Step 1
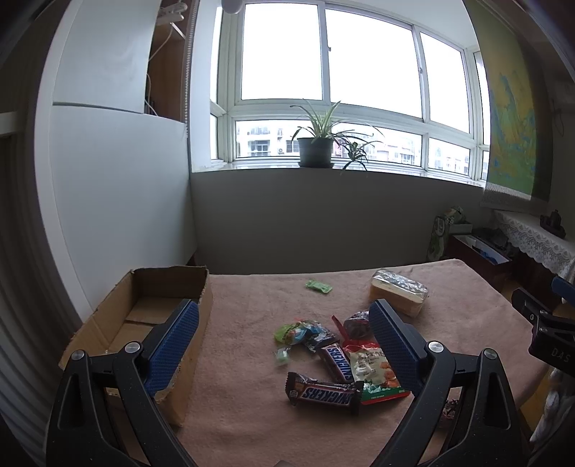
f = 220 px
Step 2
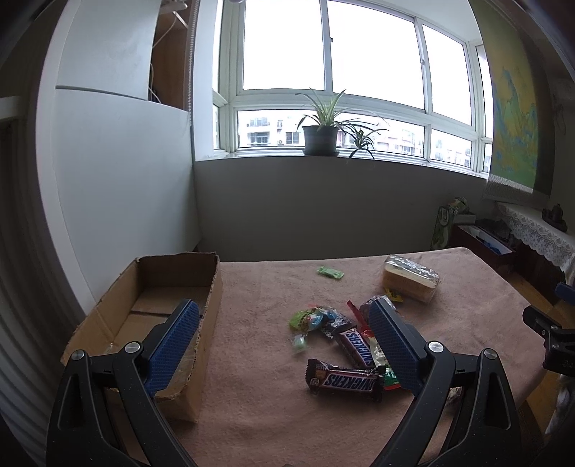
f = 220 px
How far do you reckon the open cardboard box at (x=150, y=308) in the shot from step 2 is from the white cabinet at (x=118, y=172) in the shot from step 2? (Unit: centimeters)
28.1cm
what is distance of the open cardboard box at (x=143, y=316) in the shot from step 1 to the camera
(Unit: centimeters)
31.2cm
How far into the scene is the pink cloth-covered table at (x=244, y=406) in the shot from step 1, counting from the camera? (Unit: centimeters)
19.2cm
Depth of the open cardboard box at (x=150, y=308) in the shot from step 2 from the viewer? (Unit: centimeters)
30.3cm
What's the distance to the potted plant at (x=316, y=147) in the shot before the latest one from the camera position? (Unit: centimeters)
79.1cm
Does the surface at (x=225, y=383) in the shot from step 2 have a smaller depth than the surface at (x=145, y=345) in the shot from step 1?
No
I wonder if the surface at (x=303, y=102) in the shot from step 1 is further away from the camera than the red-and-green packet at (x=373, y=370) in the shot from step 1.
Yes
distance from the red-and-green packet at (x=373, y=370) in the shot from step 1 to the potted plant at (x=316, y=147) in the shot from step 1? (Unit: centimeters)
76.7cm
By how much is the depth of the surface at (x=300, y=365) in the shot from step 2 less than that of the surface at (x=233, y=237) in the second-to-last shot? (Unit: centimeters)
66.9cm
